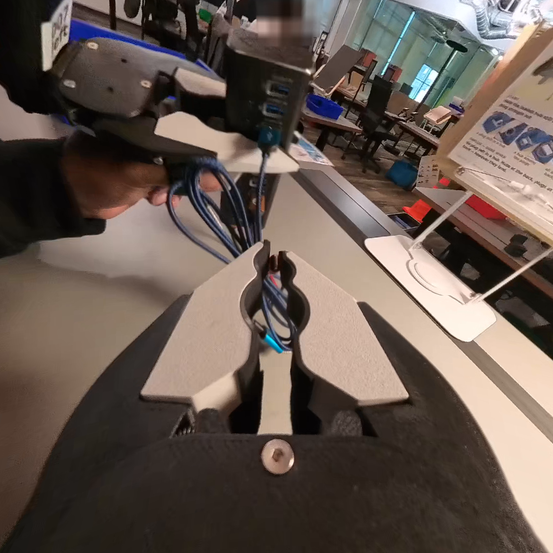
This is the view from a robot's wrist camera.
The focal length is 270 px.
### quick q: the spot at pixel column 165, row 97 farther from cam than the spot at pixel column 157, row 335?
yes

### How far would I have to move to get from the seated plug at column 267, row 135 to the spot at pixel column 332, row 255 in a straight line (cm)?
Straight line: 26.9 centimeters.

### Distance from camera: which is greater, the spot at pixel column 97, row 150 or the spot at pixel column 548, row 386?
the spot at pixel column 548, row 386

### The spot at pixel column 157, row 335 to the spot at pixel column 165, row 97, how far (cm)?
Estimated: 19.4 centimeters.

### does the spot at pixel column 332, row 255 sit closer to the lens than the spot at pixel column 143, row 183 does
no

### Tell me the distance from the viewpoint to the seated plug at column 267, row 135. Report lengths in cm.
I'd say 18.0 centimeters.

